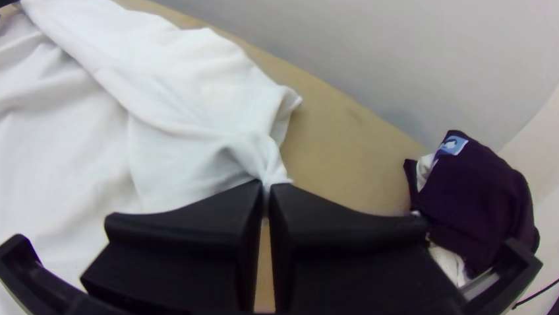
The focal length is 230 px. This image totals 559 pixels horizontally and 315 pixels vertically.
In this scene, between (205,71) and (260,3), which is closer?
(205,71)

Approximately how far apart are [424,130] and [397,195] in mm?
341

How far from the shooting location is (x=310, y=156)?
0.856 feet

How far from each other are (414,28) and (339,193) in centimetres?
36.8

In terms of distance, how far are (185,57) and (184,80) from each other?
0.04 metres

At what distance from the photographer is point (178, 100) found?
173 mm

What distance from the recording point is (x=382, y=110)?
0.51m

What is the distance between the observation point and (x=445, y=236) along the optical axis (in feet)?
0.65

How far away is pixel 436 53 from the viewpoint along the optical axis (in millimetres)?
363

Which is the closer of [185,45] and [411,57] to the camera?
[185,45]

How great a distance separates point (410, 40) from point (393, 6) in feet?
0.27

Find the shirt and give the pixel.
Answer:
(148, 98)

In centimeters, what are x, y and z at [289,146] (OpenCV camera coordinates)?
(1.1, -1.2, 25.3)

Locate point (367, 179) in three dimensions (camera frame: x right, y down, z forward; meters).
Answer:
(0.116, 0.031, 0.285)

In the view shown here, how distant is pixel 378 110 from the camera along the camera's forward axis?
0.52 metres

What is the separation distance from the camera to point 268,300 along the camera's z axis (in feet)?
0.52

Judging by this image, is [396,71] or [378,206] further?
[396,71]

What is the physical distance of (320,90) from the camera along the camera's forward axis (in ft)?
1.12
